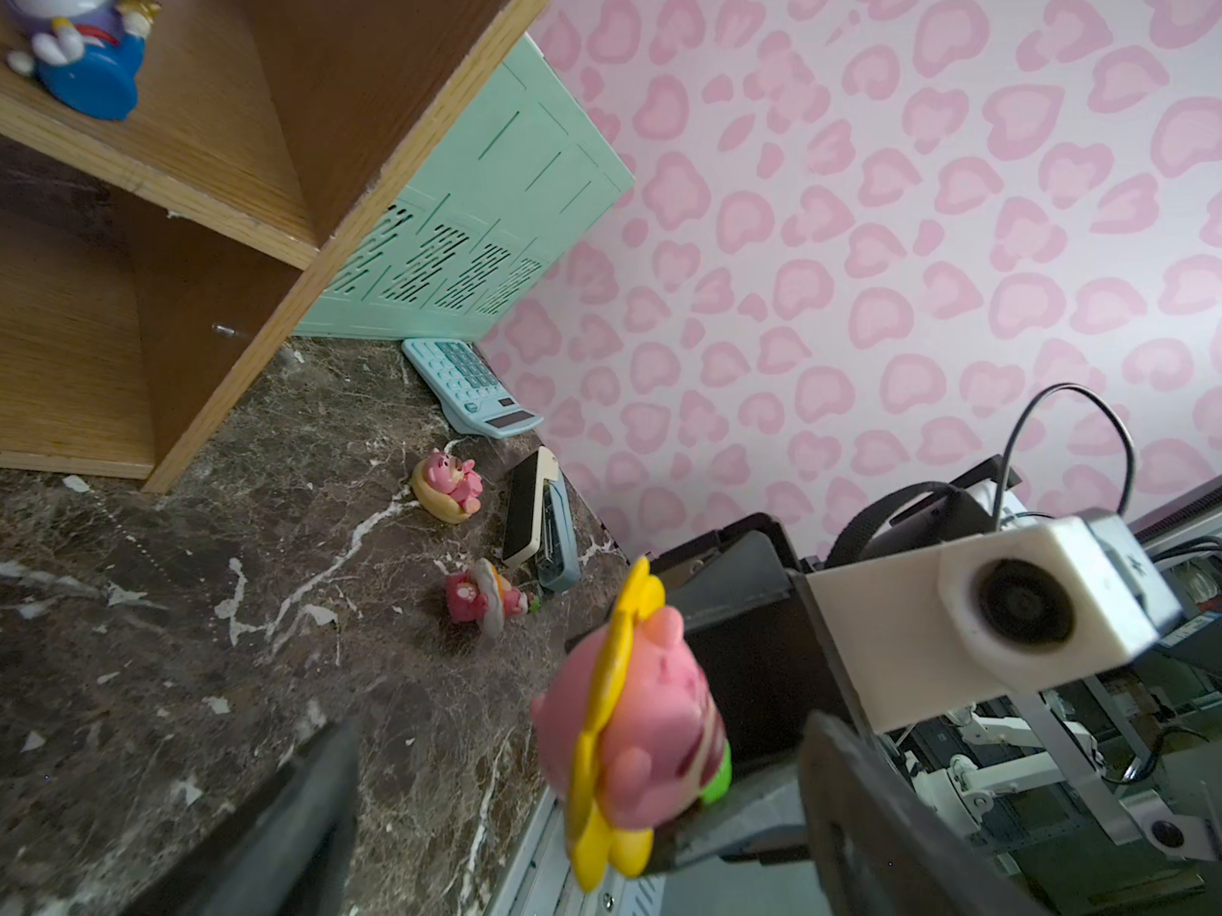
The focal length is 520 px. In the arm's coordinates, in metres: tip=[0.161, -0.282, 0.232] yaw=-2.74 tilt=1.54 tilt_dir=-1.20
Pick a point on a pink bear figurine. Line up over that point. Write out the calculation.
Pink bear figurine: pixel (664, 740)
Going straight down, the gripper lands at: (583, 745)
Offset right in the image ≈ 0.007 m
Offset up in the image ≈ -0.001 m
Image right, in the arm's axes = (cos(yaw), sin(yaw)) = (cos(-2.74), sin(-2.74)) = (-0.920, -0.391)
Image up, in the arm's axes = (-sin(yaw), cos(yaw)) = (0.391, -0.920)
Move = offset right × image right + offset up × image up = 0.007 × (-0.920, -0.391) + (-0.001) × (0.391, -0.920) = (-0.007, -0.002) m
Goal = tip + move = (0.161, -0.282) + (-0.007, -0.002) = (0.154, -0.284) m
Length of the move = √((-0.007)² + (-0.002)²) = 0.007 m
Already lined up (within 0.02 m)? 0.007 < 0.02, so yes
